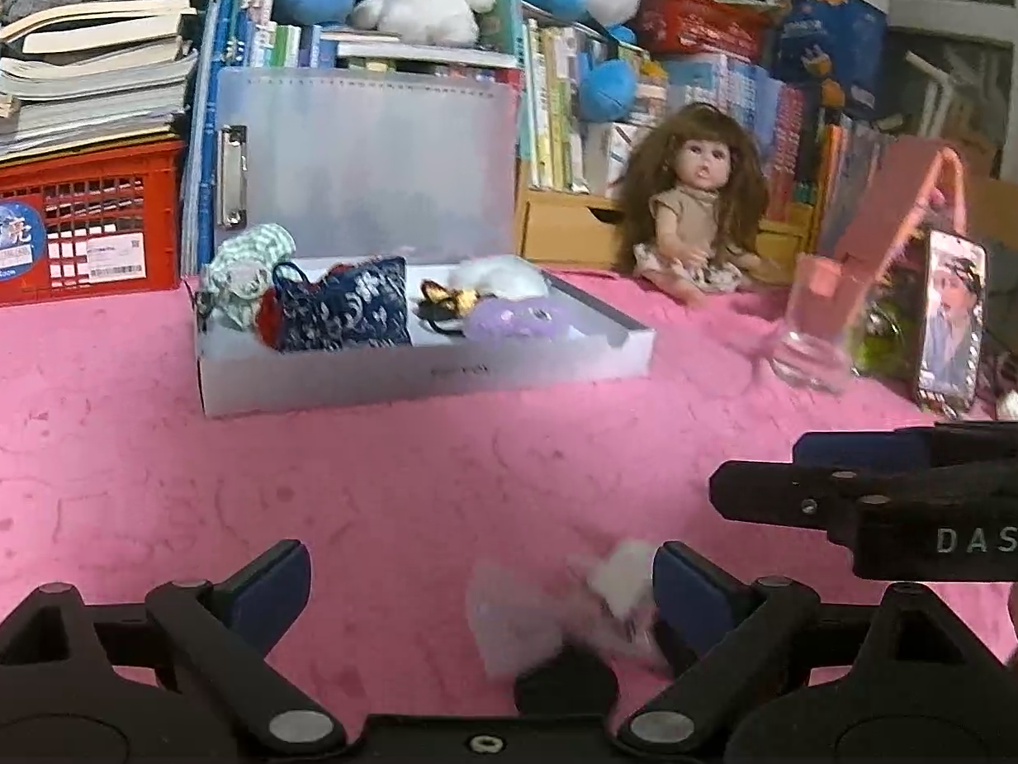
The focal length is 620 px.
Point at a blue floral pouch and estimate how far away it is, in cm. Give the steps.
Position in the image: (357, 305)
Edges: (276, 308), (407, 301)
Size in the image = √((407 - 276)² + (308 - 301)²) = 131 px
Actual size ≈ 8.6 cm
Distance = focal length × actual size / size in the image = 620 × 8.6 / 131 = 40.7 cm
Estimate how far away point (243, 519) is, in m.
0.246
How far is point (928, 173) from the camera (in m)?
0.441
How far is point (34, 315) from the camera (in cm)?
44.1
